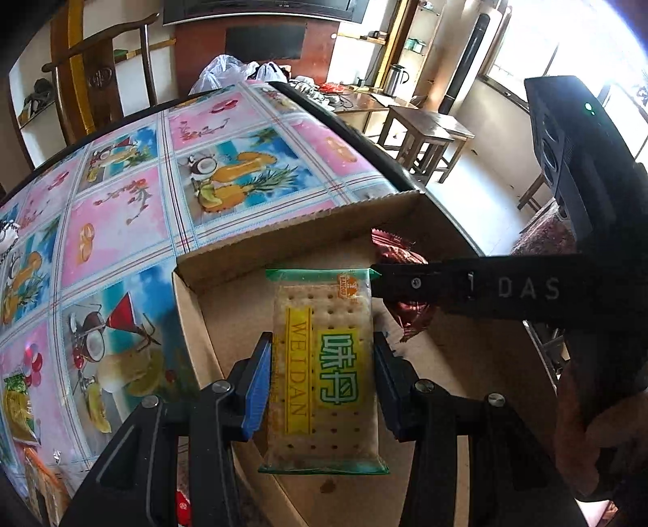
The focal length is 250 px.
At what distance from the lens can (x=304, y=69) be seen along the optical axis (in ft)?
4.247

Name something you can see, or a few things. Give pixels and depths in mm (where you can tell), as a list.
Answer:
- wooden chair [97,69]
- fruit-patterned cloth [134,211]: 188 mm
- red packet [399,251]: 142 mm
- cracker pack [322,365]: 102 mm
- open cardboard box [284,239]: 162 mm

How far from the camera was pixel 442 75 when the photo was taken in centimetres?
170.3

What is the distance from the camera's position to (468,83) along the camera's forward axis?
159.8 centimetres

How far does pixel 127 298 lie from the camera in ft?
0.483

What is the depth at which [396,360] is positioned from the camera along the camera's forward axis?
0.307 feet

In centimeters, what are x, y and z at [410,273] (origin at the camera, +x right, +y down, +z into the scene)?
(4.1, 0.0, 11.4)

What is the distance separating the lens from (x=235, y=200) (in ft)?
0.702

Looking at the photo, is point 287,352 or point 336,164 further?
point 336,164

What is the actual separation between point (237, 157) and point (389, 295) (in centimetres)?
22.5

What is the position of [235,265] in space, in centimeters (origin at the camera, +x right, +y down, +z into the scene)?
(-5.7, -0.5, 15.6)

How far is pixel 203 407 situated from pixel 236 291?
108mm

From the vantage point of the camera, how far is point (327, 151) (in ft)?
0.864

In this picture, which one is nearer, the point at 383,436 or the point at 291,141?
the point at 383,436

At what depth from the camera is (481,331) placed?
179 mm

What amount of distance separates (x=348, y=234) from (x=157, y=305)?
156 mm

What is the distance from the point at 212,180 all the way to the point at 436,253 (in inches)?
8.92

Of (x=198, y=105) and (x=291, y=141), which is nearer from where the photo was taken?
(x=291, y=141)
